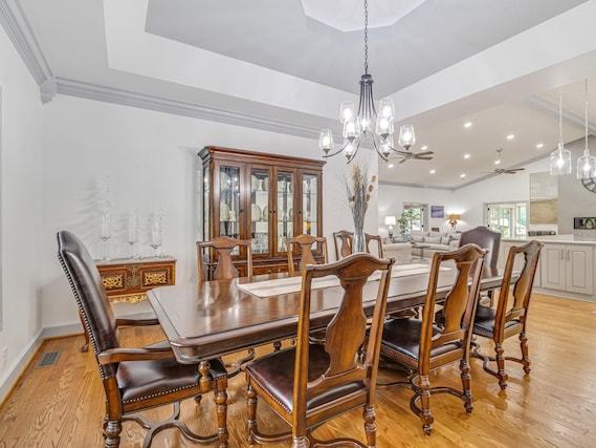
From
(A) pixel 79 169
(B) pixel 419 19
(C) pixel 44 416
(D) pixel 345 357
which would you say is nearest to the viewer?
(D) pixel 345 357

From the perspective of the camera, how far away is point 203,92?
3.37m

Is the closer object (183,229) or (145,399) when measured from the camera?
(145,399)

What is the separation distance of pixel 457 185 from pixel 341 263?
44.5 ft

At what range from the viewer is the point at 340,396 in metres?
1.37

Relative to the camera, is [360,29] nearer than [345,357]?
No

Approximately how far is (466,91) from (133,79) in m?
3.41

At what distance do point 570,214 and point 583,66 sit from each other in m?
8.27

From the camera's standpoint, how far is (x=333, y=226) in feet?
15.9

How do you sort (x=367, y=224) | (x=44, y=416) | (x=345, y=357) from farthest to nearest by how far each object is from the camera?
(x=367, y=224) > (x=44, y=416) > (x=345, y=357)

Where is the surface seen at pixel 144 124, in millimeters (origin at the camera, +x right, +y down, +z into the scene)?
(-1732, -1122, 3569)

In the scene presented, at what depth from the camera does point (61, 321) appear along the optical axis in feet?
10.5

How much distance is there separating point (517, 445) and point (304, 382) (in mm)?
1306

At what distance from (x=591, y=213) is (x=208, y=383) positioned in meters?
11.1

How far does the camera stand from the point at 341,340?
4.28 feet

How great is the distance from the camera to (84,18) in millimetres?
2264

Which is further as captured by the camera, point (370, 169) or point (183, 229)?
point (370, 169)

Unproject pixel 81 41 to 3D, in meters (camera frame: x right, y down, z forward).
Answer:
(-1.72, -1.45, 2.53)

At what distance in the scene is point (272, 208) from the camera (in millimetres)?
3898

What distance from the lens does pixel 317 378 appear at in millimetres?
1385

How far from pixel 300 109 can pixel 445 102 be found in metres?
1.68

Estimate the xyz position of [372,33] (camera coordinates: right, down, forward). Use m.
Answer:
(0.70, -1.78, 2.93)

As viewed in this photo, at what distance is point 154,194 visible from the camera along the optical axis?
362 centimetres
